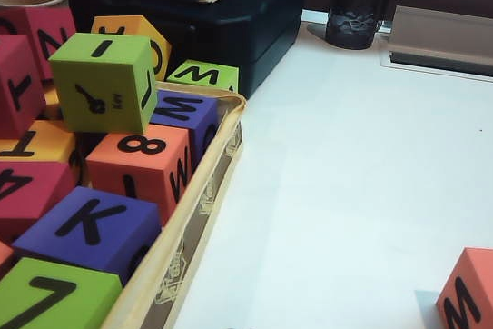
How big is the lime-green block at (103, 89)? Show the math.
Actual size: about 6.5 cm
Endpoints: (103, 34), (103, 131)
Size in the image = 131 - 34 = 97 px
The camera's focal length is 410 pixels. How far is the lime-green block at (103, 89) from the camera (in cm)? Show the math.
Depth = focal length * actual size / size in the image = 410 * 6.5 / 97 = 27.5 cm
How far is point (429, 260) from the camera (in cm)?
28.8
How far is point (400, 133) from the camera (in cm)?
42.7
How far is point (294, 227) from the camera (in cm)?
30.2
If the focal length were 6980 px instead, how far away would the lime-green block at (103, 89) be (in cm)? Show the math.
Depth = focal length * actual size / size in the image = 6980 * 6.5 / 97 = 467.7 cm
